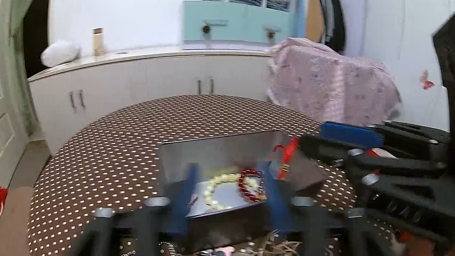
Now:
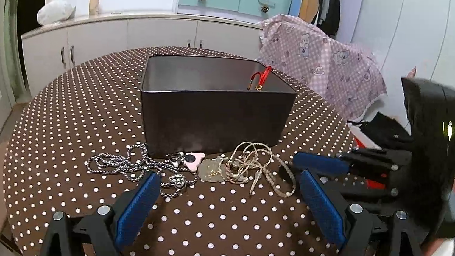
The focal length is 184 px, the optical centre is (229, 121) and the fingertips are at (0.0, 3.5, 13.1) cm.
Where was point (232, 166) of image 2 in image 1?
out of view
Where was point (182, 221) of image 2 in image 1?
out of view
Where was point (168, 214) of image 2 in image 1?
out of view
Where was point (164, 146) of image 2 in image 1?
[192, 244]
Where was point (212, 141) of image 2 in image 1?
[238, 231]
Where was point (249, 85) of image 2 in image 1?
[272, 156]
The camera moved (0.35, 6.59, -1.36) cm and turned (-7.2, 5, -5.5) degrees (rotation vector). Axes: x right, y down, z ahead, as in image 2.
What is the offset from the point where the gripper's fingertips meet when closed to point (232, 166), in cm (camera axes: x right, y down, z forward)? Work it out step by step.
Match in image 1: out of view, so can't triangulate
Depth ≈ 16.5 cm
Right of the camera = (x - centre x) × depth / focal length = (232 - 229) × 16.5 / 184 = 0.3 cm
Down from the camera = (y - centre y) × depth / focal length = (166 - 121) × 16.5 / 184 = 4.0 cm
Offset = (right, down, depth) - fingertips = (0.3, 4.0, 16.5) - (0.0, 3.5, 13.1) = (0.3, 0.5, 3.4) cm
Between the fingers? no
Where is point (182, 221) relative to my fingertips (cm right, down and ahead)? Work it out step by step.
Match in image 1: out of view, so can't triangulate
Depth ≈ 11.3 cm
Right of the camera ≈ -3.3 cm
Down from the camera ≈ 7.1 cm
Offset = (right, down, depth) - fingertips = (-3.3, 7.1, 11.3) - (0.0, 3.5, 13.1) = (-3.3, 3.6, -1.8) cm
Between the fingers? no
